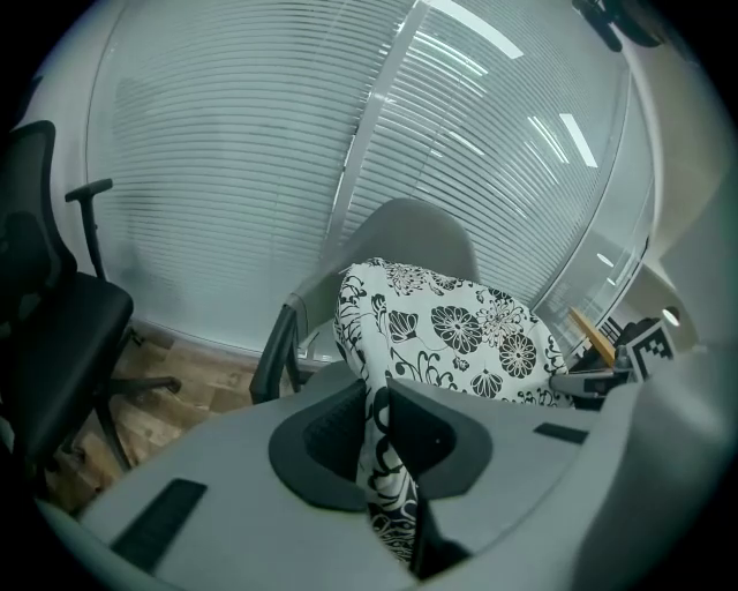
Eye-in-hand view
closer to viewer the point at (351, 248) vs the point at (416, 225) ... point at (351, 248)
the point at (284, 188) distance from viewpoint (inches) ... 14.4
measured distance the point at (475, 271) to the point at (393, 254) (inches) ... 8.4
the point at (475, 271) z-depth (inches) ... 15.2
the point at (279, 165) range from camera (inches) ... 12.9
